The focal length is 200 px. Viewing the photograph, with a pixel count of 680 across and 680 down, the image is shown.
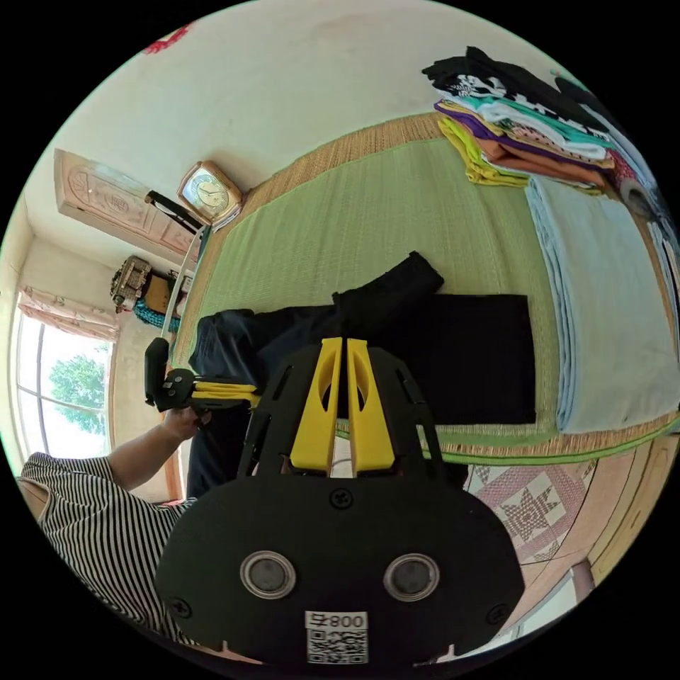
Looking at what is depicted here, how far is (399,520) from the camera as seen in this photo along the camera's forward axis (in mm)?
39

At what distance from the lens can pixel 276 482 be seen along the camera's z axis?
47mm

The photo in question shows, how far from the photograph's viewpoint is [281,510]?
0.04m

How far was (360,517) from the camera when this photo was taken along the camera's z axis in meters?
0.04

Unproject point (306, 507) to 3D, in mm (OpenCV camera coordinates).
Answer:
(-10, 43, 42)

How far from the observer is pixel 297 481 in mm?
48

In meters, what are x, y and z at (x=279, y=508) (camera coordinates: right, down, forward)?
(-0.017, 0.043, 0.041)

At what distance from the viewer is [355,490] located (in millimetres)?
47

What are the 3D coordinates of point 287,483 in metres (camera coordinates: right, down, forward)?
(-0.016, 0.039, 0.047)

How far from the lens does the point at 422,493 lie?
45mm

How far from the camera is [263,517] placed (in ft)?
0.13

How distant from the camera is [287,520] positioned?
3.9 centimetres

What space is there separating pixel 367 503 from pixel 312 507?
1.5cm
